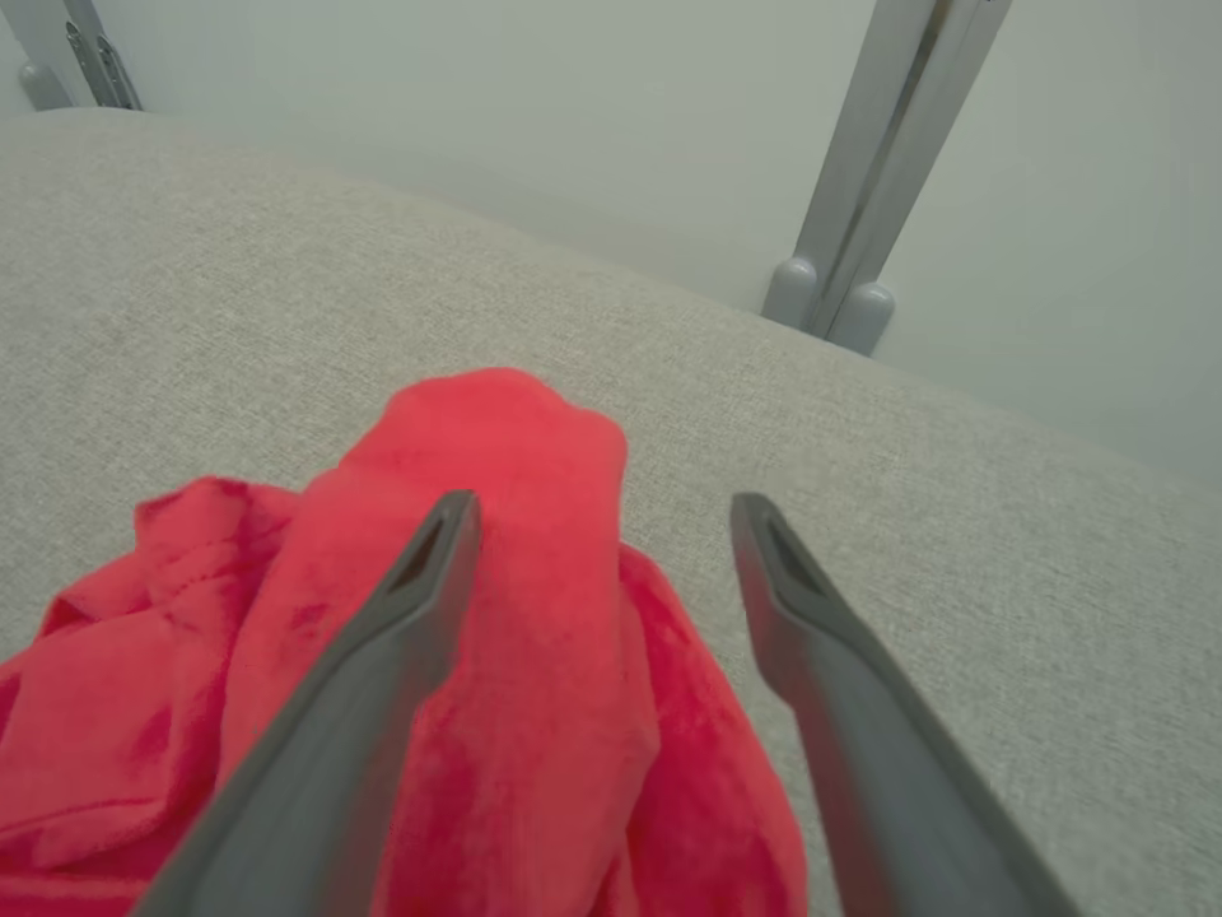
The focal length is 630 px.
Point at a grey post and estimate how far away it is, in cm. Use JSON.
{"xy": [849, 242], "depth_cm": 52.3}
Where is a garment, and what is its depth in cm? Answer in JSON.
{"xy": [533, 432], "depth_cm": 13.4}
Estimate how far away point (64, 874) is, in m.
0.099
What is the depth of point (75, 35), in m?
0.782
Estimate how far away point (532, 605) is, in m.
0.109
